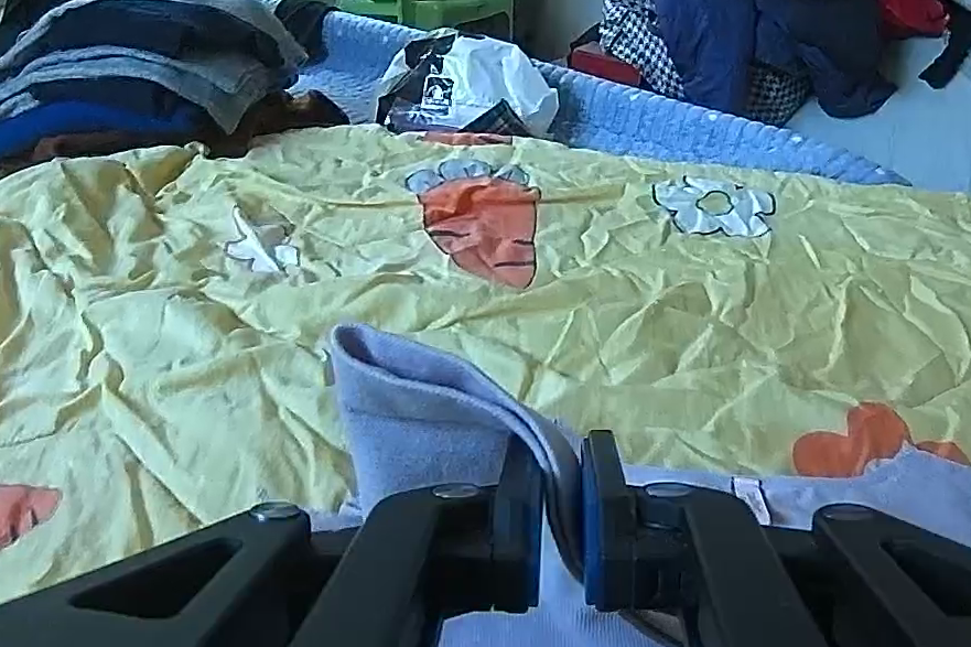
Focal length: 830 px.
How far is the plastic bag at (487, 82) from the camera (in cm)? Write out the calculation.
Real size ~ 17.1 cm
Endpoints: (384, 78), (550, 86)
Apparent size = sqrt((550 - 384)**2 + (86 - 78)**2) = 166 px
Distance from the camera = focal length * real size / apparent size = 830 * 17.1 / 166 = 85.5 cm
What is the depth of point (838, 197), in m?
0.672
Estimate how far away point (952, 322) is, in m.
0.512
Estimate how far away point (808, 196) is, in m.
0.674
